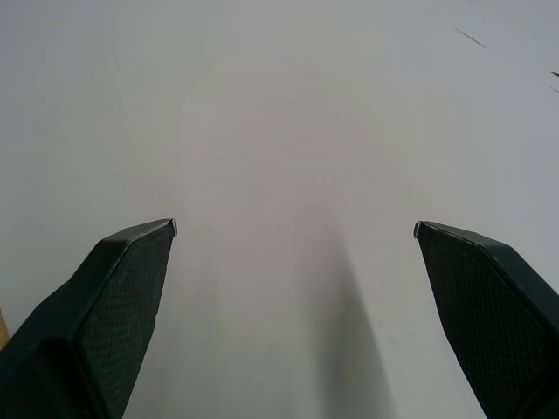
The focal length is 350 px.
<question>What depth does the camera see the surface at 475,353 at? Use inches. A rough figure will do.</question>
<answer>3 inches</answer>
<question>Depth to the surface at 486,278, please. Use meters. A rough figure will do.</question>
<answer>0.07 meters</answer>
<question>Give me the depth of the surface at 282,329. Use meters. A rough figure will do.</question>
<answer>0.12 meters</answer>
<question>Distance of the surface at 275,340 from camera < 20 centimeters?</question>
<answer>yes</answer>
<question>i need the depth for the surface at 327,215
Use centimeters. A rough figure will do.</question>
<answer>15 centimeters</answer>
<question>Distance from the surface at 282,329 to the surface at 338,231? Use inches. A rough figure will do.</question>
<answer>2 inches</answer>
